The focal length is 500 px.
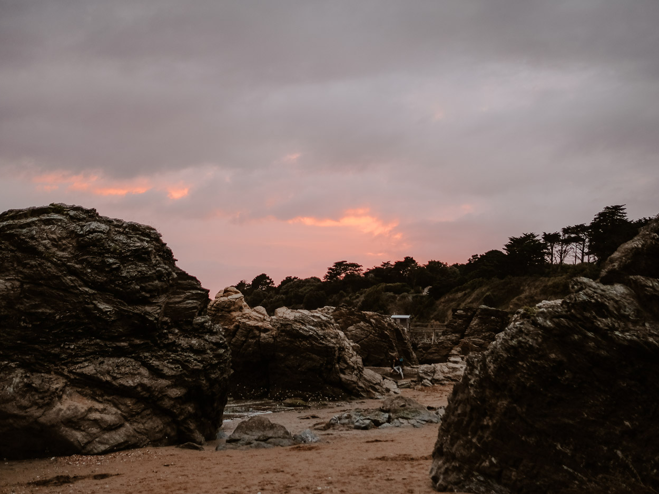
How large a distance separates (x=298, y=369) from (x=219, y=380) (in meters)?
12.1

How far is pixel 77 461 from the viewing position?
11.6 metres

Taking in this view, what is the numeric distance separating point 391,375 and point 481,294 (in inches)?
1561

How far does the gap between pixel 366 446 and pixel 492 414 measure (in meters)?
6.29

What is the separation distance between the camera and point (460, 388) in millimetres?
9202

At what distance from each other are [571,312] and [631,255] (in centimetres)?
125

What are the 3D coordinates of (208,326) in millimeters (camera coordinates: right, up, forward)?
(-4064, -2673, 16845)

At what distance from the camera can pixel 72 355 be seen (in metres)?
13.4

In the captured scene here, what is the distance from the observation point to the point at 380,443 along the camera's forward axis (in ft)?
45.9

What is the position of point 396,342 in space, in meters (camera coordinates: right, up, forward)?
(5.14, -7.38, 38.97)

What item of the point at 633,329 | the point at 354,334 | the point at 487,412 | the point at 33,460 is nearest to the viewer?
the point at 633,329

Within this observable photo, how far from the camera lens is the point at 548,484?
7305mm

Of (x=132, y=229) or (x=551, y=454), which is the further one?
(x=132, y=229)

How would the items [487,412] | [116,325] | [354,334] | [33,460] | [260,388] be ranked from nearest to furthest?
[487,412] < [33,460] < [116,325] < [260,388] < [354,334]

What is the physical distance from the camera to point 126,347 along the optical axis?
14.3 metres

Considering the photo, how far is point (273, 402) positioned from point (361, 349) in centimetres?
1346

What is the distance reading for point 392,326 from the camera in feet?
130

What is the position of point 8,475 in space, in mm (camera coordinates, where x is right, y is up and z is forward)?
(-6947, -4951, 10698)

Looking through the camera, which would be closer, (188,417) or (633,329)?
(633,329)

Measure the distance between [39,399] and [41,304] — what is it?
2.60 metres

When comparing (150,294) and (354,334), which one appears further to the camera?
(354,334)

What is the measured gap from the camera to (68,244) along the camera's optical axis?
14.3 metres

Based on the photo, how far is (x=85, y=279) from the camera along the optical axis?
46.2 feet
